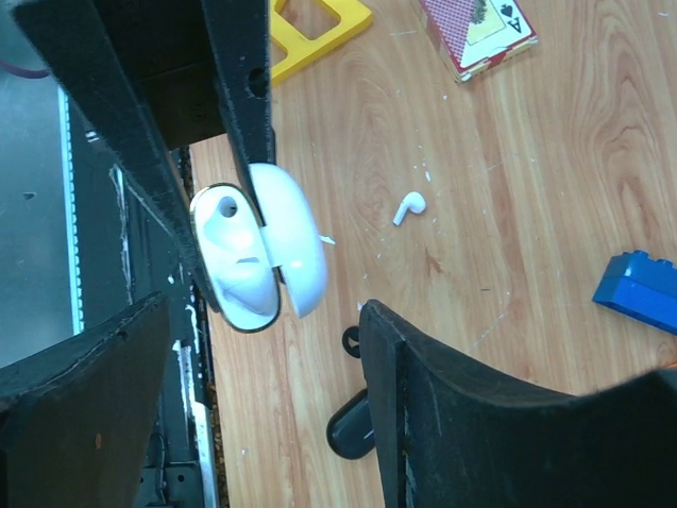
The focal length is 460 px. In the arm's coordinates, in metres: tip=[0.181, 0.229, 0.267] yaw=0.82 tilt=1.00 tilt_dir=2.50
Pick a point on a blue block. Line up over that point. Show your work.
Blue block: at (659, 294)
Going straight down, the gripper lands at: (263, 305)
Offset right in the picture ≈ 0.234 m
Offset up in the picture ≈ 0.004 m
Picture right, in the arm's axes = (cos(yaw), sin(yaw)) = (cos(0.82), sin(0.82)) = (0.682, 0.731)
Picture up, in the arm's axes = (-sin(yaw), cos(yaw)) = (-0.731, 0.682)
Move = offset right * picture right + offset up * picture up = 0.234 * (0.682, 0.731) + 0.004 * (-0.731, 0.682) = (0.157, 0.174) m
Goal = tip + move = (0.181, 0.229) + (0.157, 0.174) = (0.338, 0.403) m
Distance to move = sqrt(0.157^2 + 0.174^2) = 0.234 m
Lined up before moving (within 0.02 m)? 0.234 >= 0.02, so no
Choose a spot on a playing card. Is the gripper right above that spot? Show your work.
Playing card: at (478, 27)
Going straight down, the gripper lands at: (263, 305)
Offset right in the picture ≈ 0.129 m
Offset up in the picture ≈ 0.223 m
Picture right, in the arm's axes = (cos(yaw), sin(yaw)) = (cos(0.82), sin(0.82)) = (0.682, 0.731)
Picture up, in the arm's axes = (-sin(yaw), cos(yaw)) = (-0.731, 0.682)
Move = offset right * picture right + offset up * picture up = 0.129 * (0.682, 0.731) + 0.223 * (-0.731, 0.682) = (-0.075, 0.246) m
Goal = tip + move = (0.181, 0.229) + (-0.075, 0.246) = (0.106, 0.475) m
Distance to move = sqrt((-0.075)^2 + 0.246^2) = 0.257 m
Lined up (within 0.02 m)? 0.257 >= 0.02, so no
